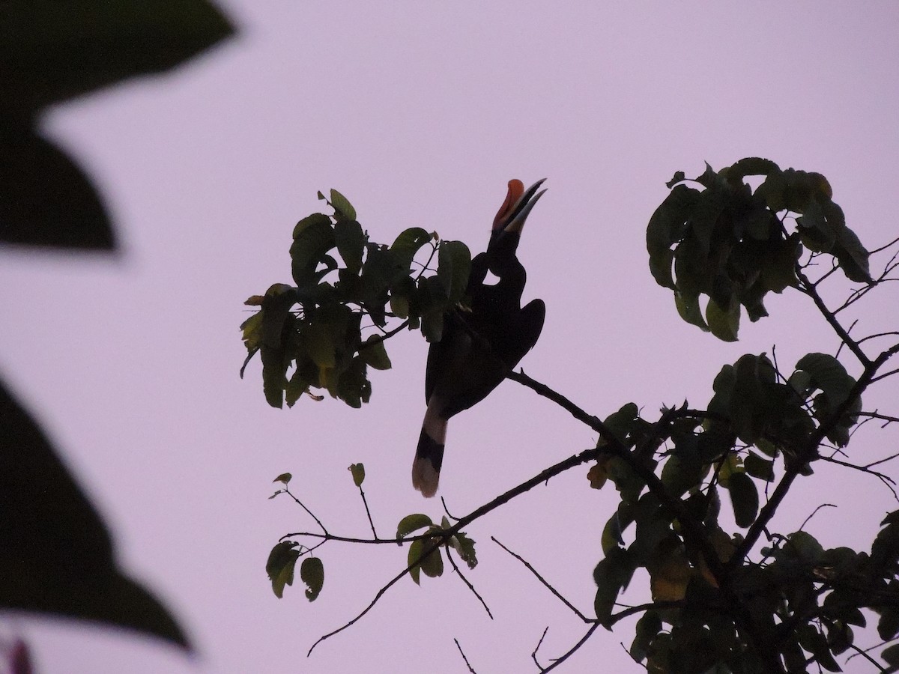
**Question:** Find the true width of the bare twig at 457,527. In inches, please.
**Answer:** Approximately 0.6 in.

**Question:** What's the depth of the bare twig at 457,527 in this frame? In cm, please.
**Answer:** Approximately 279.2 cm.

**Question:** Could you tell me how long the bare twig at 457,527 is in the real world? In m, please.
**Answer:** Approximately 0.743 m.

